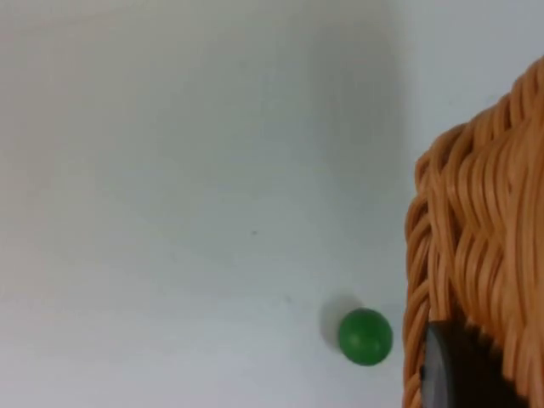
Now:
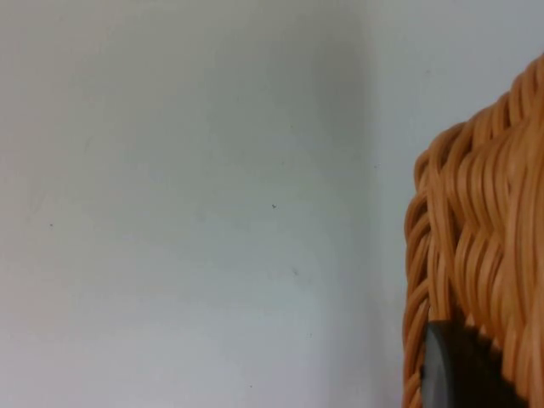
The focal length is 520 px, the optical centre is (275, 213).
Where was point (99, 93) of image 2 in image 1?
[43, 145]
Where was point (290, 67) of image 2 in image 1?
[254, 78]
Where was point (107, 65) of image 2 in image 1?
[48, 113]
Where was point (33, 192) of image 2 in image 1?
out of view
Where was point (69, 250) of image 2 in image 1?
[35, 321]
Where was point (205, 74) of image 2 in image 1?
[160, 103]
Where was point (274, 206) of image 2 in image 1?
[256, 233]
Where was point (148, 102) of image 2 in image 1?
[100, 145]
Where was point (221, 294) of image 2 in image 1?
[209, 338]
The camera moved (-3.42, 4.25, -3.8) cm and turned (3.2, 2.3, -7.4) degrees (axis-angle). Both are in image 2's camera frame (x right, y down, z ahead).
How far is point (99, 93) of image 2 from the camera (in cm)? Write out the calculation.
Same point in image 1: (43, 145)
Lens distortion: small
Corrected for the turn = (43, 145) rotated by (-3.2, -2.3, 7.4) degrees = (28, 142)
Shift in x = 28 − 99 = -71 px
Pixels from centre = 28 − 275 = -247 px
Depth = (focal length × move right − pixels from centre × move ahead) ÷ shift = (520 × (-3.42) − (-247) × (-3.8)) ÷ (-71) = (-1778.4 − 938.6) ÷ (-71) = -2717 ÷ (-71) = 38.3 cm
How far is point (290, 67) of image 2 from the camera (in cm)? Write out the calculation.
Same point in image 1: (254, 78)
Lens distortion: small
Corrected for the turn = (254, 78) rotated by (-3.2, -2.3, 7.4) degrees = (249, 105)
Shift in x = 249 − 290 = -41 px
Pixels from centre = 249 − 275 = -26 px
Depth = (focal length × move right − pixels from centre × move ahead) ÷ shift = (520 × (-3.42) − (-26) × (-3.8)) ÷ (-41) = (-1778.4 − 98.8) ÷ (-41) = -1877.2 ÷ (-41) = 45.8 cm
